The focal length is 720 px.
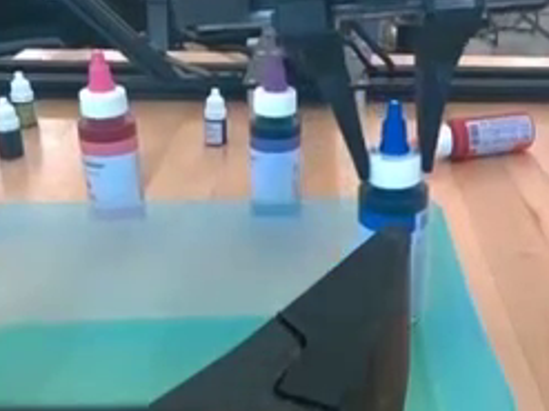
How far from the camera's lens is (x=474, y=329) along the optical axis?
11.34 inches

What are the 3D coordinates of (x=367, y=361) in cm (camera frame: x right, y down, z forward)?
(0.9, 1.4, 6.7)

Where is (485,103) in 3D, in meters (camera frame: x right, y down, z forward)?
(0.224, -0.109, 0.745)

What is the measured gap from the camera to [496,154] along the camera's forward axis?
0.613 m

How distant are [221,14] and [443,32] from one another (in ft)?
0.328

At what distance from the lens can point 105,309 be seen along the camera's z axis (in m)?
0.427

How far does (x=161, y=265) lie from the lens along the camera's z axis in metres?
0.414

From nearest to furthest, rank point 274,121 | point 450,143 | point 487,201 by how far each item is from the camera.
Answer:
point 274,121
point 487,201
point 450,143

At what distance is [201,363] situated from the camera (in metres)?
0.387

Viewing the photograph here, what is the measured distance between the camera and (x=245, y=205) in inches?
15.77

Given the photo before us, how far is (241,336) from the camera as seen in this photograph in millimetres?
405

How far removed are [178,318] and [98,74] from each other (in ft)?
0.540

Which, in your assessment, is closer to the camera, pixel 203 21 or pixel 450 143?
pixel 203 21

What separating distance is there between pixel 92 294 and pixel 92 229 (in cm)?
4.0

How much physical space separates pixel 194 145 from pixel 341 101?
1.072ft

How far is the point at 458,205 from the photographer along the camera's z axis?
1.740ft

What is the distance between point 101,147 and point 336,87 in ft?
0.650

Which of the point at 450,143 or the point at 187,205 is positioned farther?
the point at 450,143

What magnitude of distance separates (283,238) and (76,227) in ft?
0.346

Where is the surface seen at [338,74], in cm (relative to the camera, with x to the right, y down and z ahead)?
(3.0, -6.0, 33.2)

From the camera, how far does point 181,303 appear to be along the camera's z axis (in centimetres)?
42.3

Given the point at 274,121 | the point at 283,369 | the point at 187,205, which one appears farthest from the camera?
the point at 274,121

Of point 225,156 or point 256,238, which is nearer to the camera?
point 256,238
